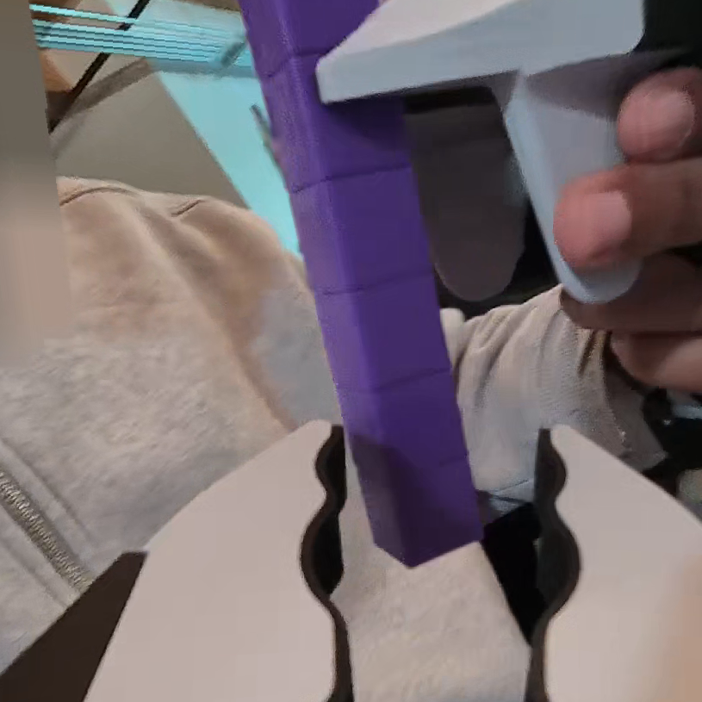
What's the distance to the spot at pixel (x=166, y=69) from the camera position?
472.9 centimetres
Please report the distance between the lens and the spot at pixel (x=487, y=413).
38.6 centimetres
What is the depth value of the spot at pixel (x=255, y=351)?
37.2 centimetres
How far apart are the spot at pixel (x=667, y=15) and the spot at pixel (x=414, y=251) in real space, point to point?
5.9 centimetres
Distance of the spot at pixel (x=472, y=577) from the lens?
31.5 centimetres
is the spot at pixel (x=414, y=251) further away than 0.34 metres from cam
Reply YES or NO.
NO
